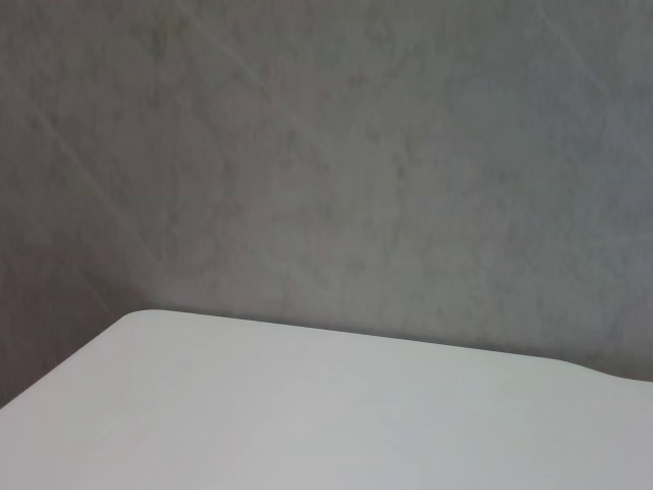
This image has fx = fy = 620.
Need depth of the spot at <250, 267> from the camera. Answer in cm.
57.8 cm.
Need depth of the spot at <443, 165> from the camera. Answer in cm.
53.0 cm.
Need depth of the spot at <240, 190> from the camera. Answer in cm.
56.1 cm.
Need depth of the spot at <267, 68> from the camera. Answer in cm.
53.2 cm.
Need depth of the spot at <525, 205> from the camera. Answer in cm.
52.9 cm.
